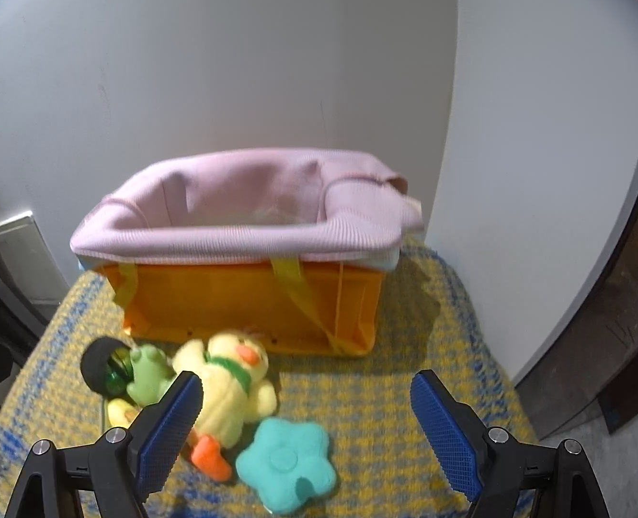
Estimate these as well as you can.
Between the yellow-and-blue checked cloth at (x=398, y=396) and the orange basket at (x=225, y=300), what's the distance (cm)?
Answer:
around 18.5 cm
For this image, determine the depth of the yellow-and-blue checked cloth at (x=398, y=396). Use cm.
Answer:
around 24.4 cm
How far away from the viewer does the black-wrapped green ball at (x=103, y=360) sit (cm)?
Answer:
around 20.8 cm
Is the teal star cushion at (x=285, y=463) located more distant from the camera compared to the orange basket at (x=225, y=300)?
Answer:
nope
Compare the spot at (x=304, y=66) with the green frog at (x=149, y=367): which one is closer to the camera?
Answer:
the green frog at (x=149, y=367)
